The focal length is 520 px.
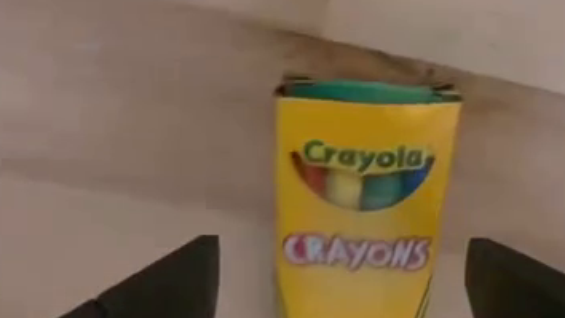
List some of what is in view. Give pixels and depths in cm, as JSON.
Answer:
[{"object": "glossy yellow cardboard crayon box", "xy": [356, 269], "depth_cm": 10.2}]

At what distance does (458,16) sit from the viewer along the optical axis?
10.9 centimetres

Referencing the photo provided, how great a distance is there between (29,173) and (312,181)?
0.07 meters

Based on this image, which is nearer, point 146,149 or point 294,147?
point 294,147

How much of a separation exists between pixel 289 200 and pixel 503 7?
61 millimetres

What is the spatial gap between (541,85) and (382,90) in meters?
0.04

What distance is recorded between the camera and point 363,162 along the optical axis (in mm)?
96

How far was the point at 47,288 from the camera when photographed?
0.14 meters

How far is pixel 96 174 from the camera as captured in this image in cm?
12.7

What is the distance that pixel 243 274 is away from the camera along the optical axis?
0.14m

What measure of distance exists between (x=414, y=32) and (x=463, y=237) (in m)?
0.05

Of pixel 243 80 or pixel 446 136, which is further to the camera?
pixel 243 80

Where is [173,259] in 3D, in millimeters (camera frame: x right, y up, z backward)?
(-19, -18, -91)

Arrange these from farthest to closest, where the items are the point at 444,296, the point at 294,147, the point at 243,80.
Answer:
1. the point at 444,296
2. the point at 243,80
3. the point at 294,147

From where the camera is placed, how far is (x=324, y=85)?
0.10 m

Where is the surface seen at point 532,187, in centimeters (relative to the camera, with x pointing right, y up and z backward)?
(6.2, -0.7, -12.4)

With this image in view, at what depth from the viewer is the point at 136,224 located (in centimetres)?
13.2

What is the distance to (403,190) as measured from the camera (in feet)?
0.32
